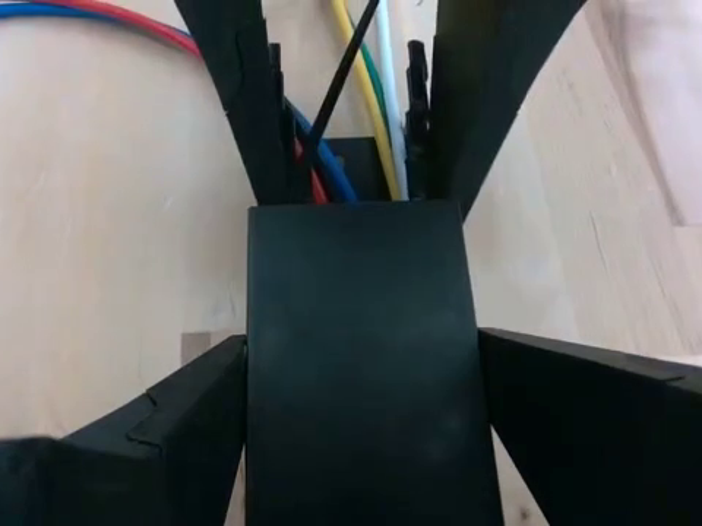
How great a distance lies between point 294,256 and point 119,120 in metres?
0.12

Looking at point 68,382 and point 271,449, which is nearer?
point 271,449

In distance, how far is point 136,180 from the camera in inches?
6.82

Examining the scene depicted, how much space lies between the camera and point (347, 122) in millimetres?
188

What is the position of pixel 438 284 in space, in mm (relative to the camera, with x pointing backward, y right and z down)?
(-103, 18, 5)

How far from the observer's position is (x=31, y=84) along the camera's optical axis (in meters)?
0.19

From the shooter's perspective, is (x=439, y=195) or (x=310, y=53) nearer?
(x=439, y=195)

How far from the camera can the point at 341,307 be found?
100 mm

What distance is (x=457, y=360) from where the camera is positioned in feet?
0.32

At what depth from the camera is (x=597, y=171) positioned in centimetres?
18.6

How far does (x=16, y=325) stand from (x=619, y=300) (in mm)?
203

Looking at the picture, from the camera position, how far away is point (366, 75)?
0.635 feet

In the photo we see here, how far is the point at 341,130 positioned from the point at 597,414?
0.463 feet

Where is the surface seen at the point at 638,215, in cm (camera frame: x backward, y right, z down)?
(-18.0, 10.4, -1.7)

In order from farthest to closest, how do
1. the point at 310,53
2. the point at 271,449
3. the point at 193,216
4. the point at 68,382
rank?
the point at 310,53
the point at 193,216
the point at 68,382
the point at 271,449

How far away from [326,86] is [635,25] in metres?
0.14

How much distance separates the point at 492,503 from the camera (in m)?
0.09

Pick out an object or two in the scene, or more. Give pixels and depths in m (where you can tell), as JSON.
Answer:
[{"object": "bar", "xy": [359, 382], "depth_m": 0.095}, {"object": "cables", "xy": [376, 120]}, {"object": "thin dark ziptie", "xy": [342, 73]}]
